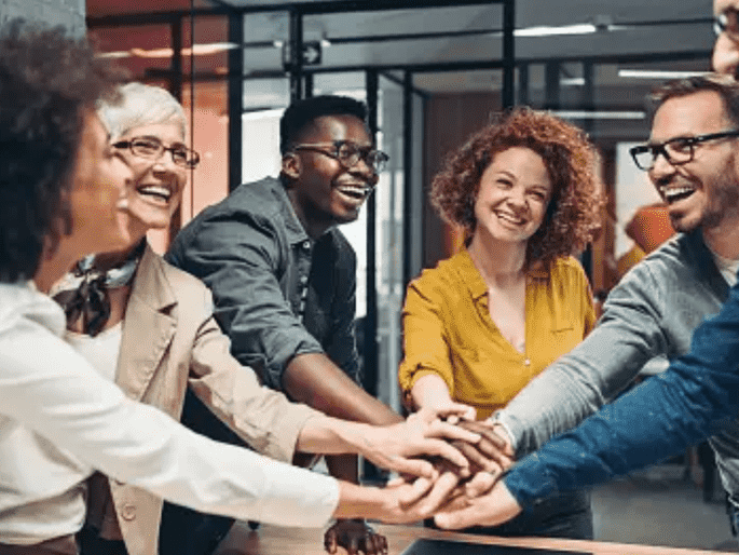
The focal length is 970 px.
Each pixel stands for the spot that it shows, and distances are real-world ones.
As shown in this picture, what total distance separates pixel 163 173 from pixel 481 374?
97 centimetres

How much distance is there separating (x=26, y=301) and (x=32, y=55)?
0.38 m

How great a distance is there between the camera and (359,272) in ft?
10.1

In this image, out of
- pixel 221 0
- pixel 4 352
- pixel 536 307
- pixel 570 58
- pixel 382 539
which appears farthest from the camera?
pixel 570 58

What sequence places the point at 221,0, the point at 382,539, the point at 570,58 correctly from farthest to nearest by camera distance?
the point at 570,58, the point at 221,0, the point at 382,539

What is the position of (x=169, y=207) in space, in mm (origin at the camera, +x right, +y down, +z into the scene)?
(-429, -150, 2105)

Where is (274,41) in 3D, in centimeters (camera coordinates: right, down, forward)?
(-37, -93, 381)

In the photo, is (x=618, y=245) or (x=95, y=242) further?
(x=618, y=245)

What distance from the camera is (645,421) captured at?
177cm

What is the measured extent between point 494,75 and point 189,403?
285 cm

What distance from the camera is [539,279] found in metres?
2.66

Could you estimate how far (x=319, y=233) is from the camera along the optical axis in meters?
2.64

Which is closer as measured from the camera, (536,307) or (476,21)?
(536,307)

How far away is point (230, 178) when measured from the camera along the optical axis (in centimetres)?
321

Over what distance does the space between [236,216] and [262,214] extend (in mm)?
63

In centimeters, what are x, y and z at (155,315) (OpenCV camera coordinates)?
(-42, 8, 194)

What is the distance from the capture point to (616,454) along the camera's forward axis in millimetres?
1782

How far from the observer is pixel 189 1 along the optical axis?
11.5ft

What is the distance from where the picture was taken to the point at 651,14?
4.38 meters

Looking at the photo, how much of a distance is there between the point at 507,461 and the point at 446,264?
0.76m

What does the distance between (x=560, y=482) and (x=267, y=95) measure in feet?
7.04

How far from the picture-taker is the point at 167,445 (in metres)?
1.46

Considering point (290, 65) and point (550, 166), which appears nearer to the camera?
point (550, 166)
